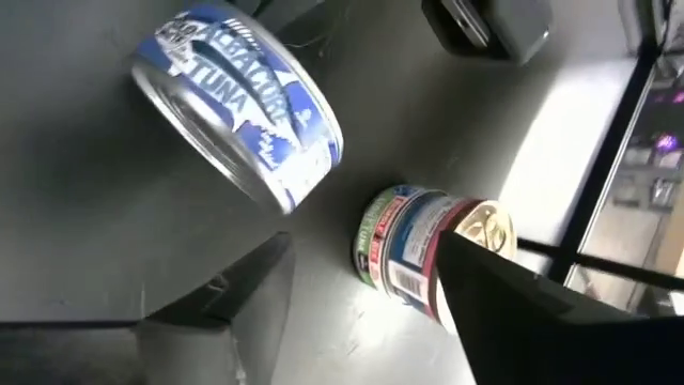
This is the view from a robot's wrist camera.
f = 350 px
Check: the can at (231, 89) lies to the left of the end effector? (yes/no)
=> Yes.
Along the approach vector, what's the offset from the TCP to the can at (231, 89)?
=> 9 millimetres.
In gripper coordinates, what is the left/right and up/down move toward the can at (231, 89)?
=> 43 millimetres to the left and 48 millimetres up.
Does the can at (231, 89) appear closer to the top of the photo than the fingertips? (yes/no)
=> Yes.
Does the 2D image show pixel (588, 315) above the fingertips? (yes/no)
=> No.
